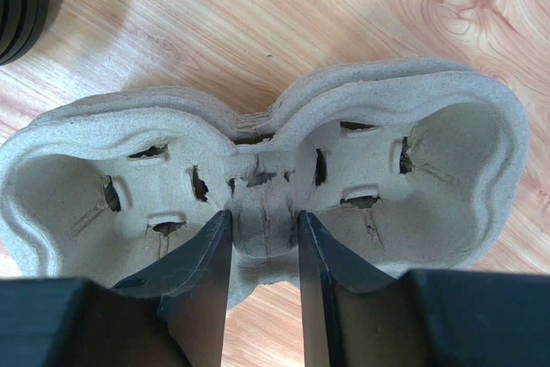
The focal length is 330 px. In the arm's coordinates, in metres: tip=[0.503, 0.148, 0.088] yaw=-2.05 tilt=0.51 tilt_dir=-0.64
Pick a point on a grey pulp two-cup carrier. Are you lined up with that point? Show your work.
Grey pulp two-cup carrier: at (263, 188)
Going straight down, the gripper lands at: (261, 218)
Gap right in the picture ~ -0.001 m
Gap up in the picture ~ 0.019 m
Picture right, in the arm's axes = (cos(yaw), sin(yaw)) = (cos(-2.05), sin(-2.05)) = (-0.461, -0.887)
Picture up, in the arm's axes = (-sin(yaw), cos(yaw)) = (0.887, -0.461)
Move = gap right * picture right + gap up * picture up = -0.001 * (-0.461, -0.887) + 0.019 * (0.887, -0.461) = (0.017, -0.008) m
New position = tip + move = (0.503, 0.148) + (0.017, -0.008) = (0.520, 0.140) m
Length of the move = sqrt(0.017**2 + (-0.008)**2) = 0.019 m
Lined up (within 0.02 m)? 0.019 < 0.02, so yes
